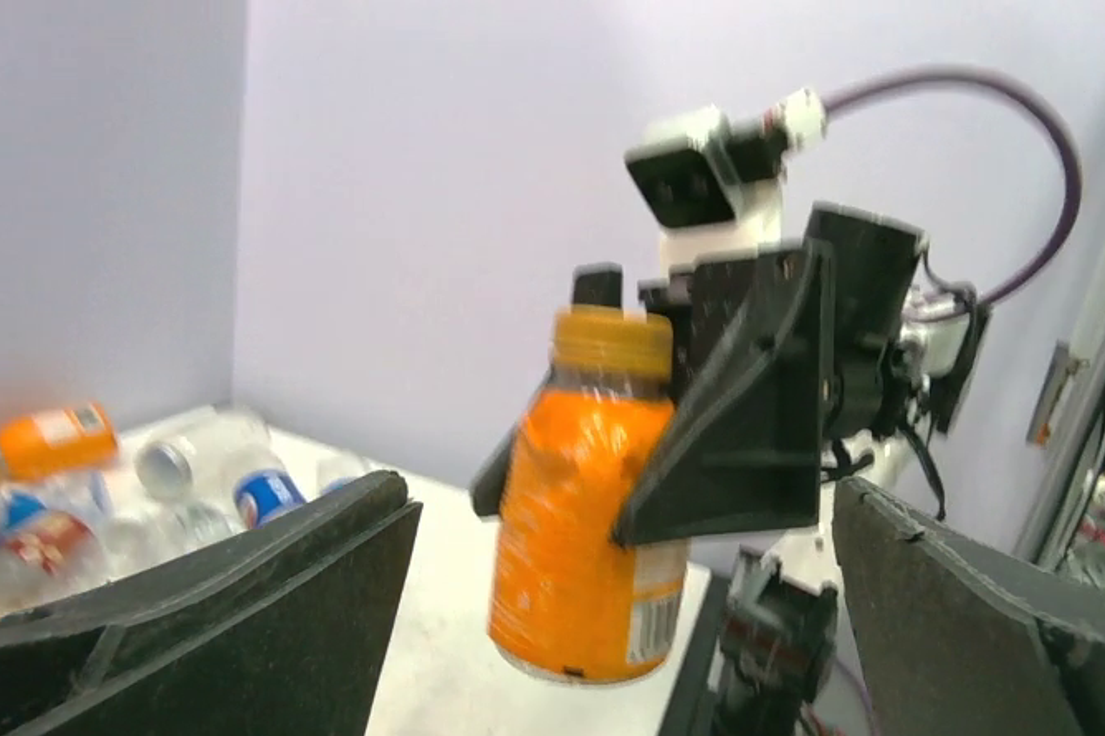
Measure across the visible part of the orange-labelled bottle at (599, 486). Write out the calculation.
Physical size ≈ 11.3 cm
Endpoints: (578, 680), (619, 310)
Size in the image = √((619 - 578)² + (680 - 310)²) = 372 px
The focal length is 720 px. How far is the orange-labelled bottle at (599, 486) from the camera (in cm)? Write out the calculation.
Depth = focal length · physical size / size in the image = 720 · 11.3 / 372 = 21.9 cm
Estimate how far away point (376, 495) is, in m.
0.129
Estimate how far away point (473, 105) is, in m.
0.814
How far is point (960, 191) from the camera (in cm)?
75.0
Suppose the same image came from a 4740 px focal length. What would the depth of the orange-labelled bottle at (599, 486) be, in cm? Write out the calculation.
Depth = focal length · physical size / size in the image = 4740 · 11.3 / 372 = 144.0 cm
